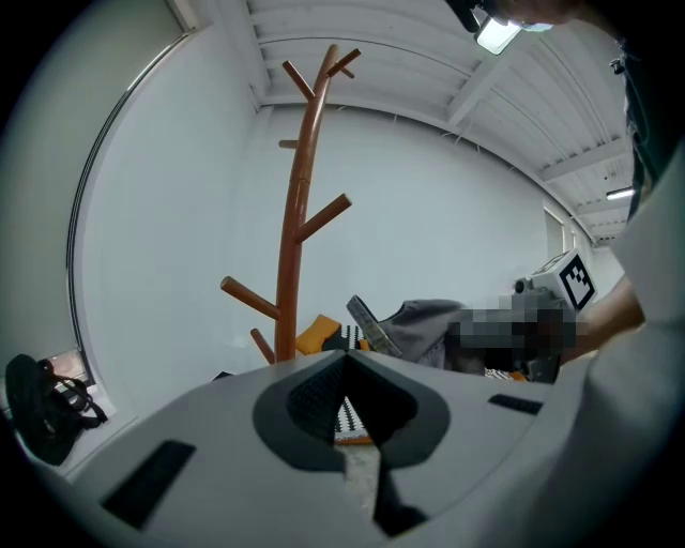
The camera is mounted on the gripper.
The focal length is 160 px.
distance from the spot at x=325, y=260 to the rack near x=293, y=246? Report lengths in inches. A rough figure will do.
~38 in
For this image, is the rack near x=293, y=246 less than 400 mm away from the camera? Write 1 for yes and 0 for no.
1
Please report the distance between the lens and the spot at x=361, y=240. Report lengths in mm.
~1179 mm
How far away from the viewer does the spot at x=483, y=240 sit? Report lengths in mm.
~1254 mm
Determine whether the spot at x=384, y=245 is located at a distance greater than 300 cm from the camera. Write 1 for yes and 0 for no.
0
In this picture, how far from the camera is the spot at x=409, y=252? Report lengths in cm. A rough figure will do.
~121 cm
